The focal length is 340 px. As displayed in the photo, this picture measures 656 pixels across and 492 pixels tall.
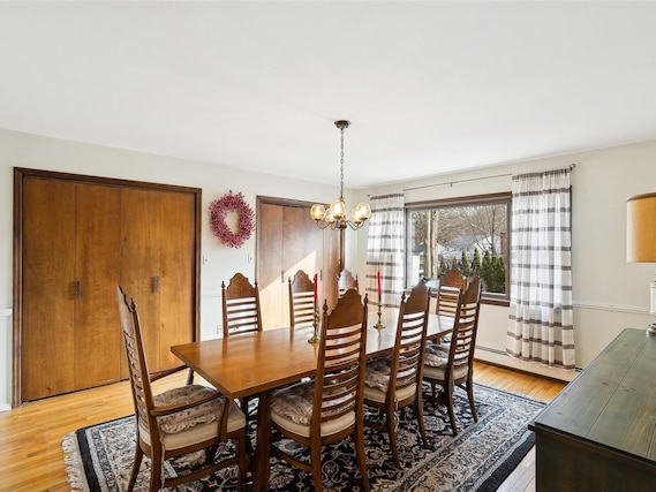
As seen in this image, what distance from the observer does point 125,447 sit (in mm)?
2405

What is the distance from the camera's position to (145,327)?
377 centimetres

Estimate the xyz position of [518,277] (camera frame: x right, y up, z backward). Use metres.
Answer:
(2.15, -0.35, -3.85)

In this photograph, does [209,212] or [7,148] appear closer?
[7,148]

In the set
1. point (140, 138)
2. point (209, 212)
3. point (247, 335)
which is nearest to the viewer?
point (247, 335)

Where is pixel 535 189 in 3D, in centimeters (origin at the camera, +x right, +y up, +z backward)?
(228, 62, -374)

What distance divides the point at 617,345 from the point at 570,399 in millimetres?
969

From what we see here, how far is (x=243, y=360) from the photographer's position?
209 cm

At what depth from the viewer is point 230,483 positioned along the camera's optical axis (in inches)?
81.7

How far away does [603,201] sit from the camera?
3.37 m

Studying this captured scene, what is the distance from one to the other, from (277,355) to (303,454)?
76cm

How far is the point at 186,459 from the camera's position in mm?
2301

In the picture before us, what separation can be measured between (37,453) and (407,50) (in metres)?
3.49

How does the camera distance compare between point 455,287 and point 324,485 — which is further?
point 455,287

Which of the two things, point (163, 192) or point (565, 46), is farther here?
point (163, 192)

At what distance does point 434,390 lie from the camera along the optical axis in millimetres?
2804

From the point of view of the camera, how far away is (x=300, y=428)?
6.05 ft

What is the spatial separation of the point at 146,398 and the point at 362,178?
3.98 metres

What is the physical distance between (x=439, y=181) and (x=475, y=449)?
334 centimetres

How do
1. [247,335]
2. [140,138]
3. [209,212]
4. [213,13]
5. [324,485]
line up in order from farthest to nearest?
[209,212] → [140,138] → [247,335] → [324,485] → [213,13]

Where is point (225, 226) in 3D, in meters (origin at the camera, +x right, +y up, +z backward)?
(-1.25, 0.24, -4.21)

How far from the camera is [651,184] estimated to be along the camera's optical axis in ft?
10.2

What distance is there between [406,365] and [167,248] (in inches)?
116
